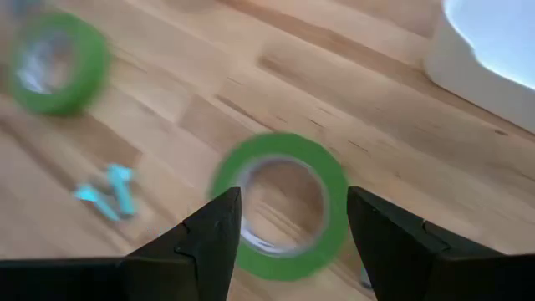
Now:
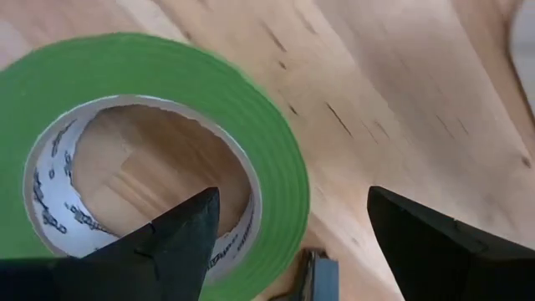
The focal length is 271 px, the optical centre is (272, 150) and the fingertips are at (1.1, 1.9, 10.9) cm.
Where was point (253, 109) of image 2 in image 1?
[309, 148]
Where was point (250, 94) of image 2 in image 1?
[306, 142]
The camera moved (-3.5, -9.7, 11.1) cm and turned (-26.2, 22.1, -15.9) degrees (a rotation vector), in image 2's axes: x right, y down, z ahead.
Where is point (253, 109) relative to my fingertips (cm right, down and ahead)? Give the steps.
In image 1: (309, 148)
Lens distortion: small
Without the rotation = (309, 148) rotated by (26.2, -22.1, 15.9) degrees = (219, 9)
Disparity in y = 9 - 109 = -100 px
Pixels from centre = 9 - 150 = -141 px
Depth = (focal length × move down - pixels from centre × move ahead) / disparity = (271 × (-9.7) - (-141) × 11.1) / (-100) = (-2628.7 - (-1565.1)) / (-100) = -1063.6 / (-100) = 10.6 cm
Right of the camera = (x - centre x) × depth / focal length = (253 - 272) × 10.6 / 271 = -0.7 cm
Down from the camera = (y - centre y) × depth / focal length = (109 - 150) × 10.6 / 271 = -1.6 cm
Offset = (right, down, depth) - fingertips = (-0.7, -1.6, 10.6) - (1.1, 1.9, 10.9) = (-1.8, -3.5, -0.3) cm
If I closed now, would that point be between the fingertips? no
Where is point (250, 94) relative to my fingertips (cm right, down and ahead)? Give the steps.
In image 1: (306, 142)
Lens distortion: small
Without the rotation = (306, 142) rotated by (26.2, -22.1, 15.9) degrees = (217, 0)
Disparity in y = 0 - 94 = -94 px
Pixels from centre = 0 - 150 = -150 px
Depth = (focal length × move down - pixels from centre × move ahead) / disparity = (271 × (-9.7) - (-150) × 11.1) / (-94) = (-2628.7 - (-1665)) / (-94) = -963.7 / (-94) = 10.3 cm
Right of the camera = (x - centre x) × depth / focal length = (250 - 272) × 10.3 / 271 = -0.8 cm
Down from the camera = (y - centre y) × depth / focal length = (94 - 150) × 10.3 / 271 = -2.1 cm
Offset = (right, down, depth) - fingertips = (-0.8, -2.1, 10.3) - (1.1, 1.9, 10.9) = (-1.9, -4.0, -0.6) cm
If I closed now, would that point be between the fingertips? no
